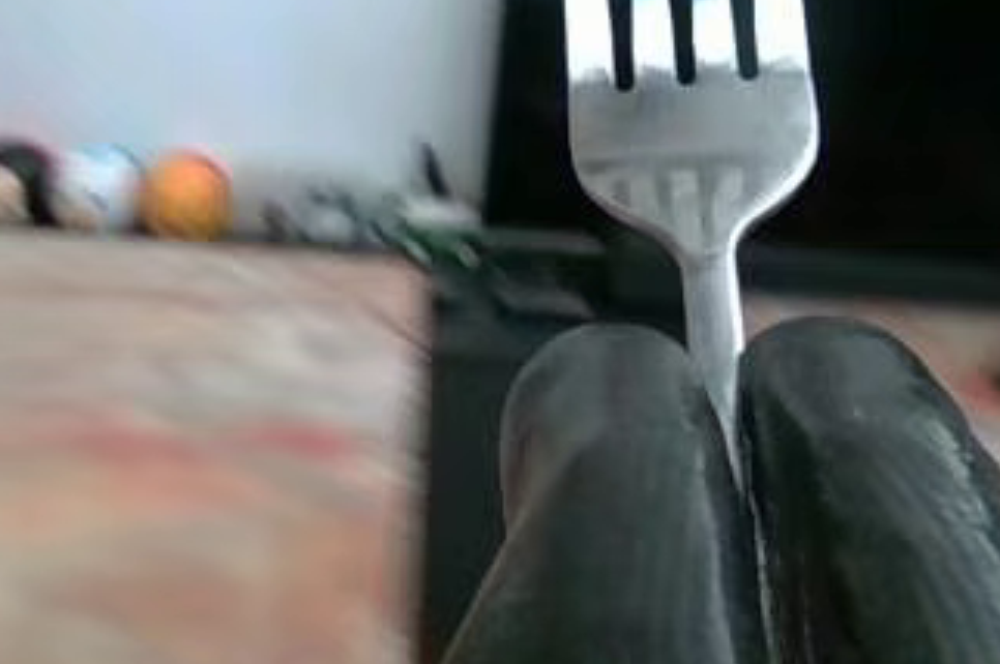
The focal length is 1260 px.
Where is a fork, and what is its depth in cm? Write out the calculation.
Pixel: (694, 159)
Endpoints: (569, 103), (810, 77)
Size in the image = √((810 - 569)² + (103 - 77)²) = 242 px
Real size ≈ 2.3 cm
Depth = focal length × real size / size in the image = 1260 × 2.3 / 242 = 12.0 cm
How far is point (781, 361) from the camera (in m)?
0.092
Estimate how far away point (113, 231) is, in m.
1.469
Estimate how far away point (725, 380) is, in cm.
10.6
